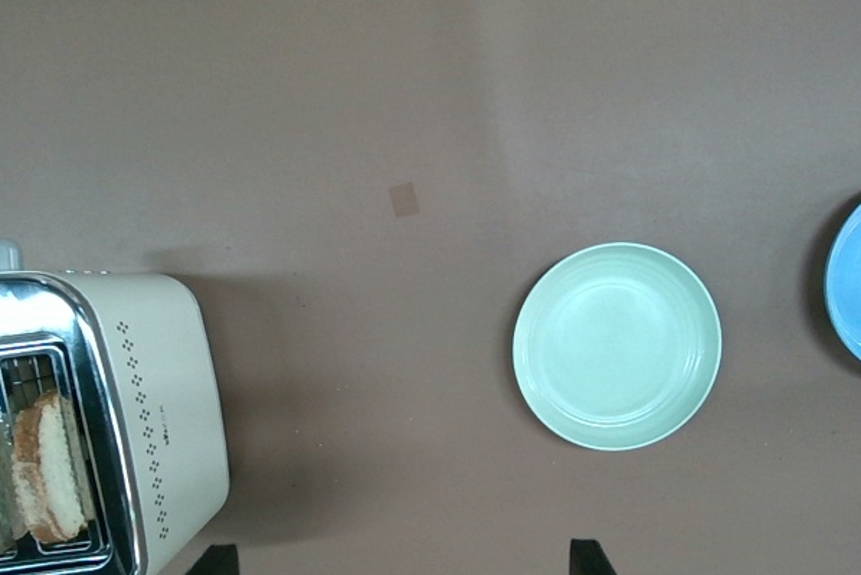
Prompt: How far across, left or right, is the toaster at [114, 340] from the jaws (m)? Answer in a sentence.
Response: Laterally, the toaster at [114, 340] lies away from the gripper tips by 0.222 meters to the left.

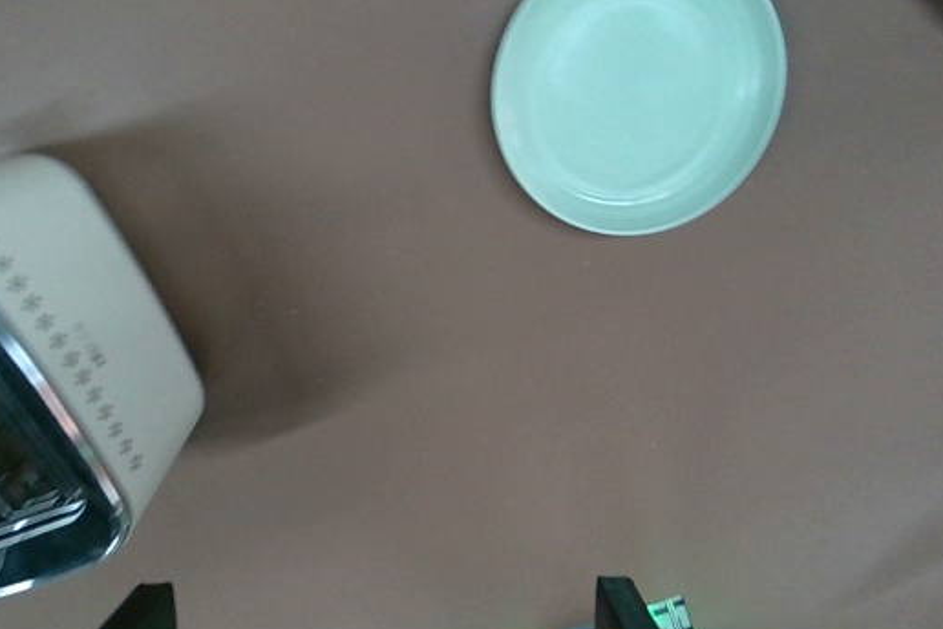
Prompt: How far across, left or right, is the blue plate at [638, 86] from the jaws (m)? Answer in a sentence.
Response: Laterally, the blue plate at [638, 86] lies away from the gripper tips by 0.153 meters to the right.

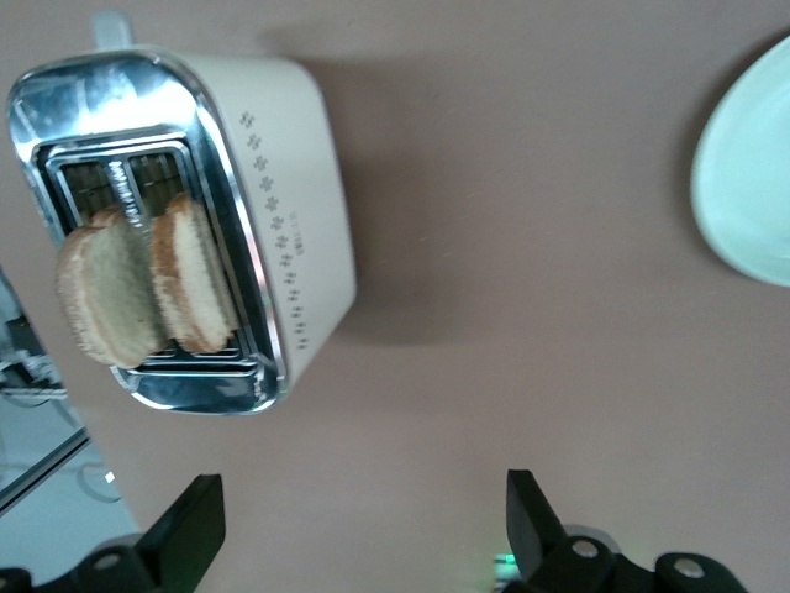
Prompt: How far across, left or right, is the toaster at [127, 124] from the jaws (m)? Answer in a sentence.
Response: Laterally, the toaster at [127, 124] lies away from the gripper tips by 0.146 meters to the left.

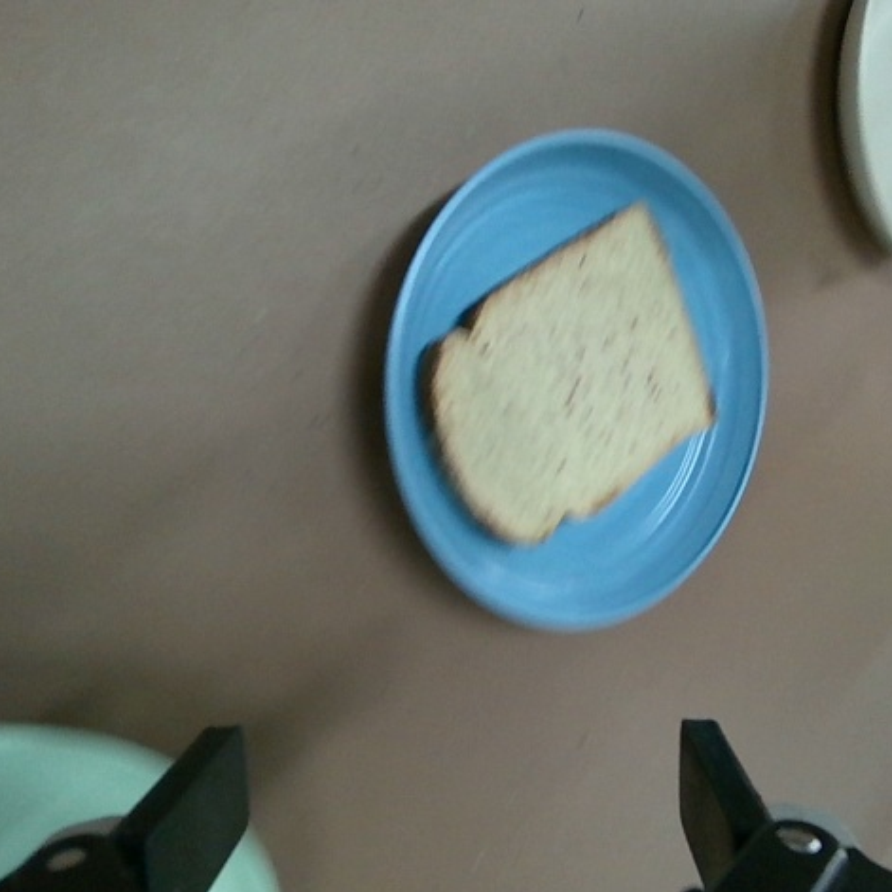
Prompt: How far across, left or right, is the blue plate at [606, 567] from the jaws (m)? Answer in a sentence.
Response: Laterally, the blue plate at [606, 567] lies away from the gripper tips by 0.052 meters to the right.

